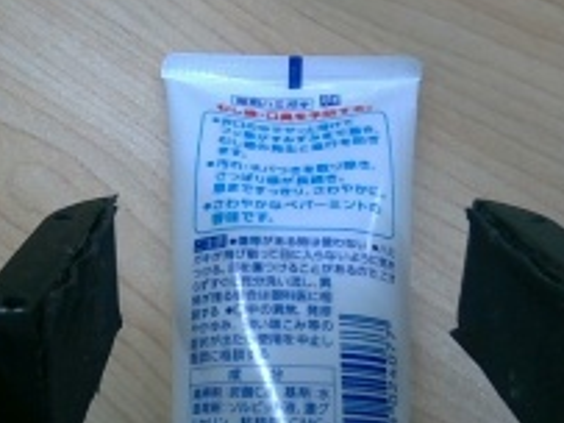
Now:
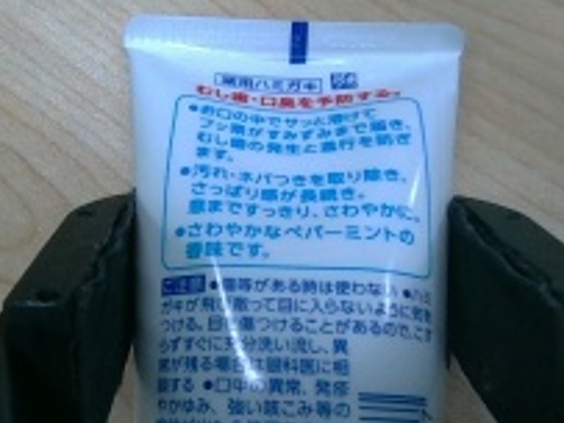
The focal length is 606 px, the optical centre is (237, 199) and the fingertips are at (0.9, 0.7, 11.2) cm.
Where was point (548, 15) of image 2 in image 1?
[490, 50]
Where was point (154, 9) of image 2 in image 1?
[183, 49]
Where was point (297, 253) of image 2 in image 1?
[293, 219]
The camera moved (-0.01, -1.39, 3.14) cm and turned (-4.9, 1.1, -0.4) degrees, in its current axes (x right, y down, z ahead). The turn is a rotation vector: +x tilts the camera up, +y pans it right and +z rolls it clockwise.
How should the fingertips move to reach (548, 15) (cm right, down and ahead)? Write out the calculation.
Same point in image 1: (490, 50)
Lens distortion: small
Without the rotation = (490, 50) rotated by (4.9, -1.1, 0.4) degrees = (484, -3)
Disparity in x = 484 - 548 = -64 px
Pixels from centre = 484 - 237 = 247 px
Depth = (focal length * move right - pixels from centre * move ahead) / disparity = (606 * (-0.01) - 247 * 3.14) / (-64) = (-6.06 - 775.58) / (-64) = -781.64 / (-64) = 12.2 cm
Right of the camera = (x - centre x) * depth / focal length = (548 - 237) * 12.2 / 606 = 6.3 cm
Down from the camera = (y - centre y) * depth / focal length = (15 - 199) * 12.2 / 606 = -3.7 cm
Offset = (right, down, depth) - fingertips = (6.3, -3.7, 12.2) - (0.9, 0.7, 11.2) = (5.4, -4.4, 1.0) cm
Between the fingers? no
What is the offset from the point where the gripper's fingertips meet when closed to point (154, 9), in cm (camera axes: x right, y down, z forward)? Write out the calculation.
Same point in image 1: (183, 49)
Lens distortion: small
Without the rotation = (183, 49) rotated by (4.9, -1.1, 0.4) degrees = (171, -8)
Disparity in x = 171 - 154 = 17 px
Pixels from centre = 171 - 237 = -66 px
Depth = (focal length * move right - pixels from centre * move ahead) / disparity = (606 * (-0.01) - (-66) * 3.14) / 17 = (-6.06 - (-207.24)) / 17 = 201.18 / 17 = 11.8 cm
Right of the camera = (x - centre x) * depth / focal length = (154 - 237) * 11.8 / 606 = -1.6 cm
Down from the camera = (y - centre y) * depth / focal length = (9 - 199) * 11.8 / 606 = -3.7 cm
Offset = (right, down, depth) - fingertips = (-1.6, -3.7, 11.8) - (0.9, 0.7, 11.2) = (-2.5, -4.4, 0.6) cm
Between the fingers? no
